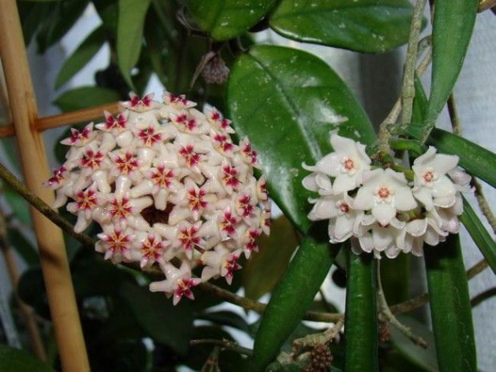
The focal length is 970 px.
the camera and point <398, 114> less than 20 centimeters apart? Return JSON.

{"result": false}

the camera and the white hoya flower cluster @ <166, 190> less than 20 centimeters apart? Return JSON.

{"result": false}

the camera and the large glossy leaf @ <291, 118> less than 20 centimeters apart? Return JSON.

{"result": false}

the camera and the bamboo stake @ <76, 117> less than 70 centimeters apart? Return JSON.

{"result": true}

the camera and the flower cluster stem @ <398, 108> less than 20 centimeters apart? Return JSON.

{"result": false}

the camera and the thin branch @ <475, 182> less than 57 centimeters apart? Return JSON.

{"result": true}

